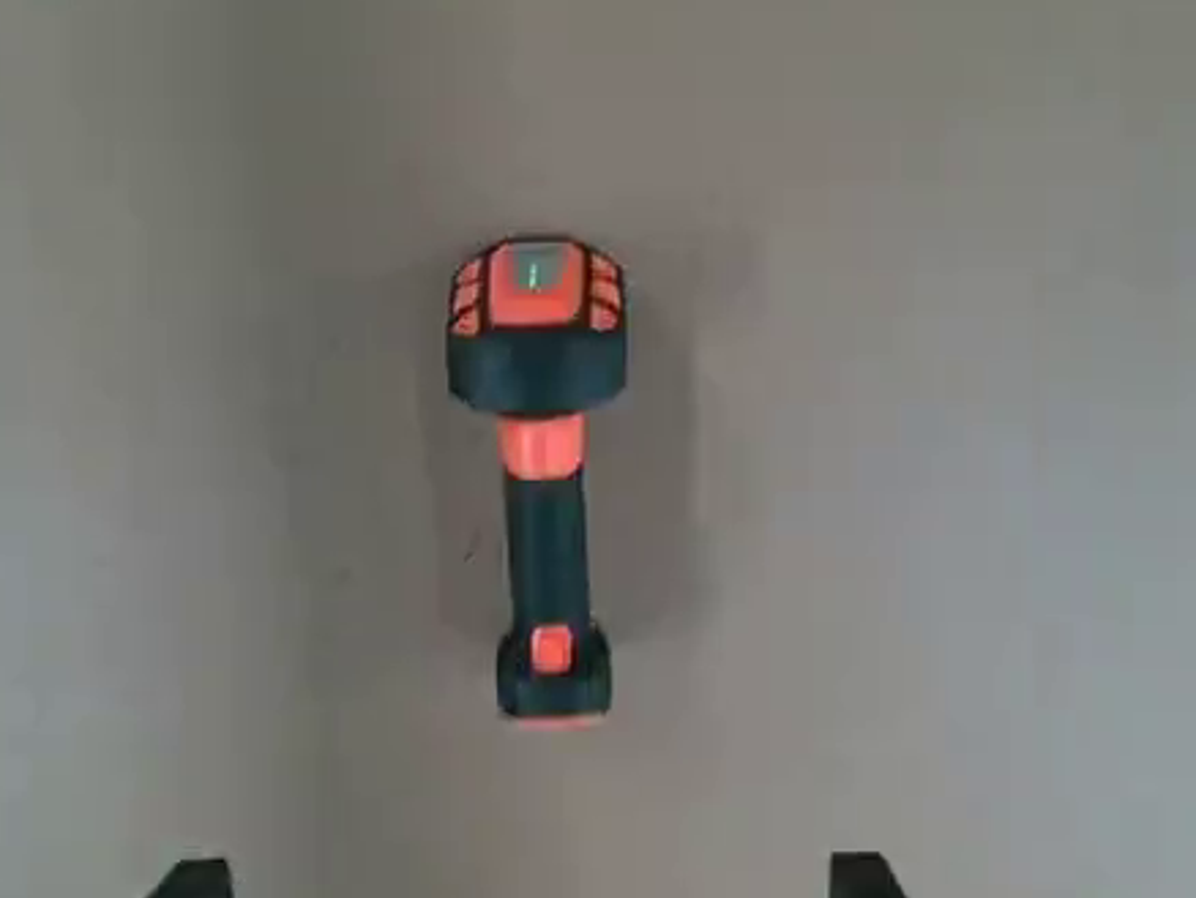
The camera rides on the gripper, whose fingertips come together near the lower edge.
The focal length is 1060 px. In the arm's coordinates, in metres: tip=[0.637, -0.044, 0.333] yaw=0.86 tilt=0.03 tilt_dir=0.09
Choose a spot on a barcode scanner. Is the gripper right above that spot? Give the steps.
Barcode scanner: at (536, 484)
Where the gripper would land: (564, 544)
Offset right in the image ≈ -0.010 m
Offset up in the image ≈ 0.024 m
Image right, in the arm's axes = (cos(yaw), sin(yaw)) = (cos(0.86), sin(0.86)) = (0.652, 0.758)
Image up, in the arm's axes = (-sin(yaw), cos(yaw)) = (-0.758, 0.652)
Move = offset right × image right + offset up × image up = -0.010 × (0.652, 0.758) + 0.024 × (-0.758, 0.652) = (-0.025, 0.008) m
Goal = tip + move = (0.637, -0.044) + (-0.025, 0.008) = (0.612, -0.036) m
Distance to move = √((-0.025)² + 0.008²) = 0.026 m
Lined up (within 0.02 m)? 0.026 ≥ 0.02, so no
